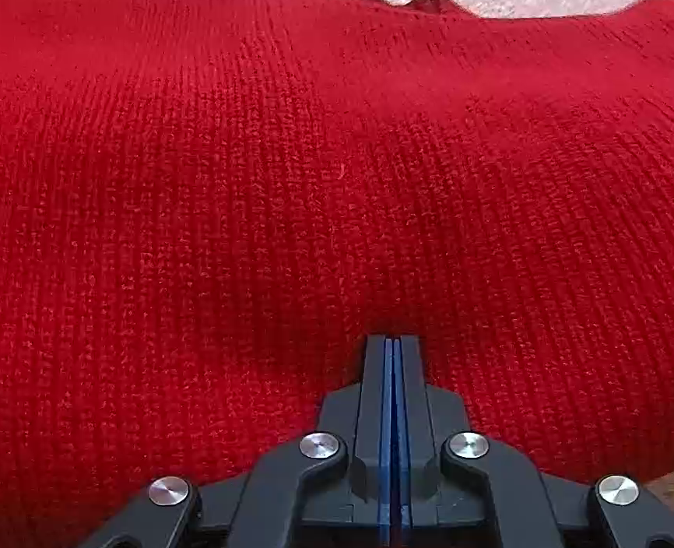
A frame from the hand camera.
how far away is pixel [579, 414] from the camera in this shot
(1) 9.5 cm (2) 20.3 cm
(1)
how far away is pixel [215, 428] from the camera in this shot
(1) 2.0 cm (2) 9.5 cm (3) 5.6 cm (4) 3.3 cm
(2)
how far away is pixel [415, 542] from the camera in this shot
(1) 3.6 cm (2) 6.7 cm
(2)
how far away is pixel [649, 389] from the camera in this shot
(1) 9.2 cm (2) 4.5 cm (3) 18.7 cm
(1)
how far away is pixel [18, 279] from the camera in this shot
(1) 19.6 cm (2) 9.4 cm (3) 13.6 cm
(2)
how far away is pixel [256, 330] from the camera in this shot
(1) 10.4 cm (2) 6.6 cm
(1)
